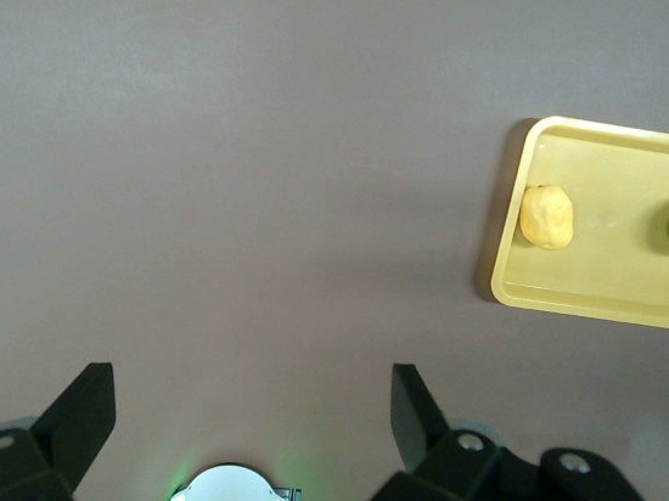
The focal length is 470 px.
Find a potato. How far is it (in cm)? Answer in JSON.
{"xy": [545, 206], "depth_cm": 60.9}
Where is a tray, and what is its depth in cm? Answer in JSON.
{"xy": [611, 275], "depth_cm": 65.8}
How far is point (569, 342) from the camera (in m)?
0.679
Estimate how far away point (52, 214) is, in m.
0.646
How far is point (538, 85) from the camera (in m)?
0.612
